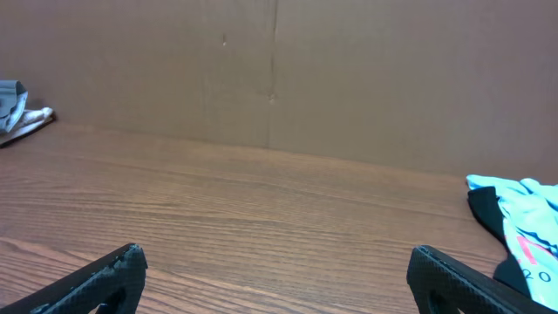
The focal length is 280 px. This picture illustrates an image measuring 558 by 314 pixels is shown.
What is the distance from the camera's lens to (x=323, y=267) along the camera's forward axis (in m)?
0.336

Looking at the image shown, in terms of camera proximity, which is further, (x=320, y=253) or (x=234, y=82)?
(x=234, y=82)

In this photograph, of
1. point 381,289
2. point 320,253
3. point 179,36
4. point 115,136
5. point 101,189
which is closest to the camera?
point 381,289

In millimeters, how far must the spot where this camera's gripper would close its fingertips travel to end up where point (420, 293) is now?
47

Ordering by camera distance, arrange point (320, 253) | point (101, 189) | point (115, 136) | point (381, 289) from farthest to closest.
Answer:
point (115, 136) → point (101, 189) → point (320, 253) → point (381, 289)

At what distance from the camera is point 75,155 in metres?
0.555

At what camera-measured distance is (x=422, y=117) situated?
1.832 ft

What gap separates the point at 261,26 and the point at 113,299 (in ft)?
1.772

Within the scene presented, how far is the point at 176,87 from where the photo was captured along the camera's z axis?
61.7cm

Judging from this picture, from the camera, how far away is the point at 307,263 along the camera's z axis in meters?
0.341

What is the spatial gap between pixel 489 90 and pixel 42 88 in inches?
38.44

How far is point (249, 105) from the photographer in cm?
60.8

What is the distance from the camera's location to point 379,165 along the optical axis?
0.608m

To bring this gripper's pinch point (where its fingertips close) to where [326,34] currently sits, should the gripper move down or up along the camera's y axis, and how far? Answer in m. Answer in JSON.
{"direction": "up", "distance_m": 0.261}

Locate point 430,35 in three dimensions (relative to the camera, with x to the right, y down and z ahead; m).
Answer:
(0.273, -0.214, 0.498)

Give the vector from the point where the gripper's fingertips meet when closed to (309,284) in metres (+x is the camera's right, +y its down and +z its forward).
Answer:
(0.036, 0.108, 0.218)

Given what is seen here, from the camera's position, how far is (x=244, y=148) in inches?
25.11

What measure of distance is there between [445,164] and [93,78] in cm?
80.0

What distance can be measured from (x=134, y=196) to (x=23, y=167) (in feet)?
0.783

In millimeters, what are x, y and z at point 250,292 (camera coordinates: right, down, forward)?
(-27, 145, 298)

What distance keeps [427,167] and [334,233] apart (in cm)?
32.7

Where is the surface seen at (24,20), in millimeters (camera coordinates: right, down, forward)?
(-546, -294, 610)

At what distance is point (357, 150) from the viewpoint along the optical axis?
610 millimetres

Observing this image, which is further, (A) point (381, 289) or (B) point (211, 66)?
(B) point (211, 66)

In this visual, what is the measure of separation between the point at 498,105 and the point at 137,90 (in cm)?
74.1

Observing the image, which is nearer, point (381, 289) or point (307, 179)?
point (381, 289)

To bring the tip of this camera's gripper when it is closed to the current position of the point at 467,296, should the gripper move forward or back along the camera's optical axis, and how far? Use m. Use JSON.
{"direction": "back", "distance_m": 0.028}
